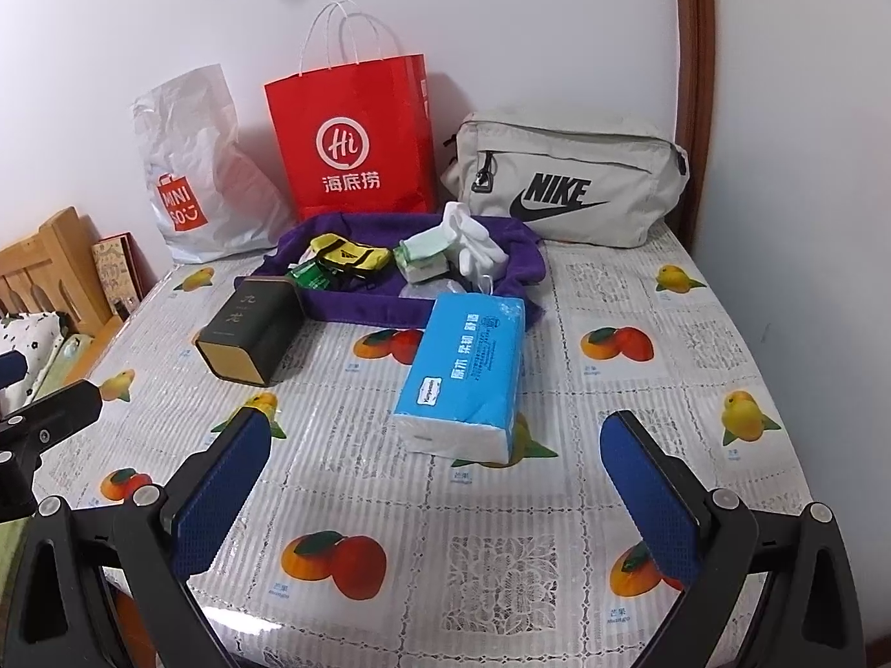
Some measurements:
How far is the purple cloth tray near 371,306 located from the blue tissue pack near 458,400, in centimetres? I'd say 19.0 cm.
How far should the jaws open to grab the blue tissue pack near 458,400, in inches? That'd be about 3.5 in.
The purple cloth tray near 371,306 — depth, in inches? Estimated at 17.6 in.
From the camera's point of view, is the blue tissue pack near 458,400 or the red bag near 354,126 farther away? The red bag is further away.
